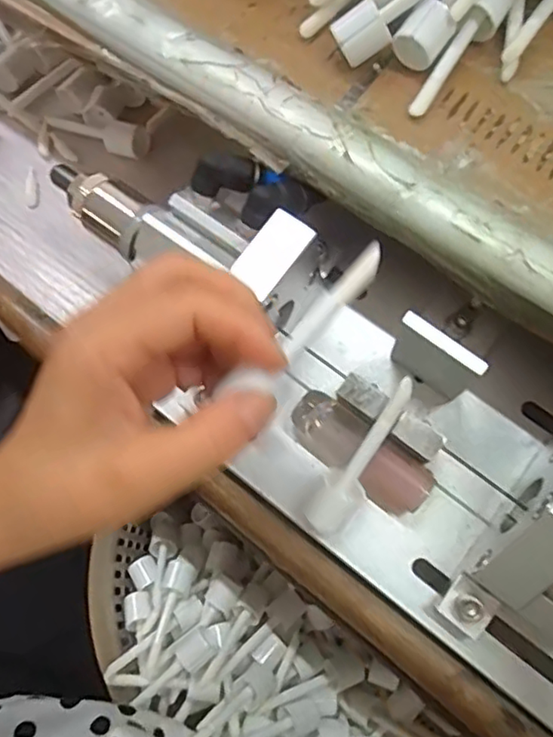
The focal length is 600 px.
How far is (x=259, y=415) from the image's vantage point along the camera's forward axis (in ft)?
0.652

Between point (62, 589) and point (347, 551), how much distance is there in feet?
0.799

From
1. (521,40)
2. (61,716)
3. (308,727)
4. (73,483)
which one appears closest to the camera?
(73,483)

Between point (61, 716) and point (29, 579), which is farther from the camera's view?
point (29, 579)

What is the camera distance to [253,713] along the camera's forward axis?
39.4 centimetres

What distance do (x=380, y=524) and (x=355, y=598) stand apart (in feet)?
0.118

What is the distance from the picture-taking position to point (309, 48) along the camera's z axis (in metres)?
0.276

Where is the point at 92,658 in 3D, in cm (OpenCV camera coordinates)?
(-12.3, 19.3, 41.2)

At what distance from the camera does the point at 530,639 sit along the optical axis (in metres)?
0.261

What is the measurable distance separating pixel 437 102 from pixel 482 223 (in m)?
0.074

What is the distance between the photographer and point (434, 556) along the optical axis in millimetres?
273

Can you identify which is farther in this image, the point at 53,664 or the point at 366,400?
the point at 53,664

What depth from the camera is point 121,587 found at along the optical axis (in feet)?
1.510

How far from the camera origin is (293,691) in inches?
15.99

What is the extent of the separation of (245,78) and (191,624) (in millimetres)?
359

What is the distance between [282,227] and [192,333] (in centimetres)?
7.2

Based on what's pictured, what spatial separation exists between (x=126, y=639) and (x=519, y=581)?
1.026ft

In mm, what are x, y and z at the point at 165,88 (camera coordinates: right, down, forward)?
(-50, -127, 269)

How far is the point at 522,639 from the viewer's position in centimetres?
26.3

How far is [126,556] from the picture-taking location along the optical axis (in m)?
0.470

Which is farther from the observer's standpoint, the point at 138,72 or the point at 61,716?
the point at 61,716

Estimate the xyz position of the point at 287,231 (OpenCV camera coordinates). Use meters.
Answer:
(0.005, -0.055, 0.239)

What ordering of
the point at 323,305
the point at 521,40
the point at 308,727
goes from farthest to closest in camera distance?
1. the point at 308,727
2. the point at 521,40
3. the point at 323,305
